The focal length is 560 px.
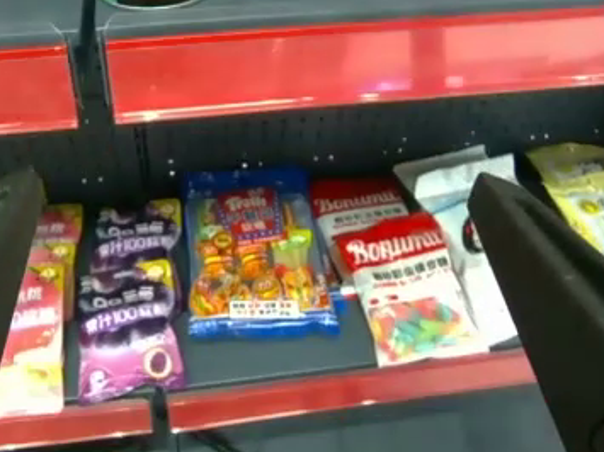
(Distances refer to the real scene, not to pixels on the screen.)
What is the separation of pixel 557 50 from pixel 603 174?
56.7cm

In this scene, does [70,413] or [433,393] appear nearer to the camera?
[70,413]

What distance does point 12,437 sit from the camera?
524 millimetres

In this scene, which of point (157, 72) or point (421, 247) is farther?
point (421, 247)

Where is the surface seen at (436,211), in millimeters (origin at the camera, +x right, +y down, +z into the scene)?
(156, -17, 698)

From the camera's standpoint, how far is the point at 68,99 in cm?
25.6

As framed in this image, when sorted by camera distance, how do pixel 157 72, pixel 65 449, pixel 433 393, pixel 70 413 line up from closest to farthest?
pixel 157 72 → pixel 70 413 → pixel 433 393 → pixel 65 449

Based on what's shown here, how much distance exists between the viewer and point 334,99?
0.288 metres

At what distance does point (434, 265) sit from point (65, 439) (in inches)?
17.09

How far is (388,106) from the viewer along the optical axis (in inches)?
28.18

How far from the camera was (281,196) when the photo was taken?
0.697m

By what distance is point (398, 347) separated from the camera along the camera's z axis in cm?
61.8

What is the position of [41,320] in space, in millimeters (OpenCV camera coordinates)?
(-272, 100, 555)

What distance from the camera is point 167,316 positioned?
59.2 cm

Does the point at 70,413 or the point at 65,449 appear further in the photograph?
the point at 65,449

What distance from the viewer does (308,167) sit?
76.0 centimetres

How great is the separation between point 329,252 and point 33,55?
46.7 centimetres

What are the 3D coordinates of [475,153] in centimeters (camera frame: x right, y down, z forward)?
(22.7, -9.6, 79.1)

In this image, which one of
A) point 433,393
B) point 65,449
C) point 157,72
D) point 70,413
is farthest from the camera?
point 65,449

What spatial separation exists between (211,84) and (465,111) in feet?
1.836

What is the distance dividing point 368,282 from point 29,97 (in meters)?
0.452

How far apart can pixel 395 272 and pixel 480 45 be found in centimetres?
37.5

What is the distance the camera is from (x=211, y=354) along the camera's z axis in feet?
1.910
